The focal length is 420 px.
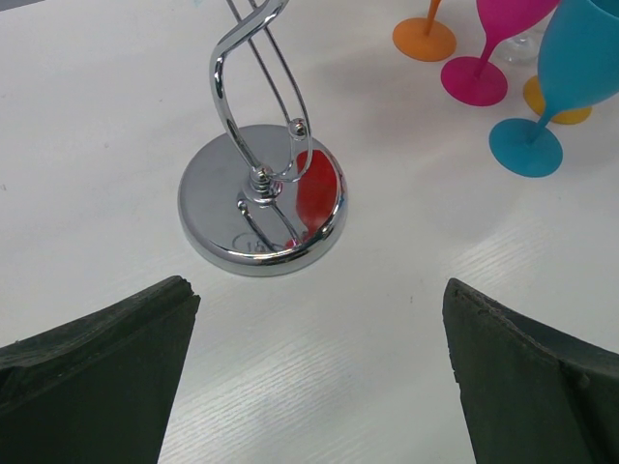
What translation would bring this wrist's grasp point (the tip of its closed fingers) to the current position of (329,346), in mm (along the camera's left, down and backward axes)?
(-13, 69, -170)

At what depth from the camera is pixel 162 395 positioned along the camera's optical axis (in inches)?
4.87

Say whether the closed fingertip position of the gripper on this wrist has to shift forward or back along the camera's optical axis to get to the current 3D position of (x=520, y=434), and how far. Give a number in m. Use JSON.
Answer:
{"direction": "back", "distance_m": 0.066}

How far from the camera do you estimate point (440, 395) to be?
0.30 m

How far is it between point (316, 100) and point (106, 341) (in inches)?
14.95

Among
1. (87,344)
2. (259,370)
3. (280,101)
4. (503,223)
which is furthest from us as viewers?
(280,101)

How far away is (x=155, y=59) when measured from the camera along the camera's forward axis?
45.5 cm

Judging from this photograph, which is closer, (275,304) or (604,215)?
(275,304)

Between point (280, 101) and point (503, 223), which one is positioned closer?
point (503, 223)

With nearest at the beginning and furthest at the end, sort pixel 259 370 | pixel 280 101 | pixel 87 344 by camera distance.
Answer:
pixel 87 344 → pixel 259 370 → pixel 280 101

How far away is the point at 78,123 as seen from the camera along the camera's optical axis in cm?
41.3

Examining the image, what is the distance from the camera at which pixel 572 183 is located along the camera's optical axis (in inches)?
15.53

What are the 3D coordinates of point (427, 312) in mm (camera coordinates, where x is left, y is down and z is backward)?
(-95, 65, -333)

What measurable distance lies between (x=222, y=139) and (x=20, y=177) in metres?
0.18

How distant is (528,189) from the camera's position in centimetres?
38.9

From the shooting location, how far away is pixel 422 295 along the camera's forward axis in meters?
0.34

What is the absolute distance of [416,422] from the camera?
0.29 metres

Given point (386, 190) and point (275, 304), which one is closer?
point (275, 304)

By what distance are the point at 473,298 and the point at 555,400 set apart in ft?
0.16

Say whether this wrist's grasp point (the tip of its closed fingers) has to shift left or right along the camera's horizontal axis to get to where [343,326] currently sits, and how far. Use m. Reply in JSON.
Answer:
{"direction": "right", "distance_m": 0.025}

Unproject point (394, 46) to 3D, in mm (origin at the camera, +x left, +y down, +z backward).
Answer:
(-97, -211, -475)

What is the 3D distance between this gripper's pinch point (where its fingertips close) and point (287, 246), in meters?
0.19

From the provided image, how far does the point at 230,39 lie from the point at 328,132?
0.19 meters

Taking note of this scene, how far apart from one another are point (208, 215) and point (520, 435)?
0.30 meters

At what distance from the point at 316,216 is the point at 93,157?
0.713 feet

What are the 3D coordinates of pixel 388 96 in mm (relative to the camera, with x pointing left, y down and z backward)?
(-83, -143, -440)

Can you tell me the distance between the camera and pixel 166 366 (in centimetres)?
12.5
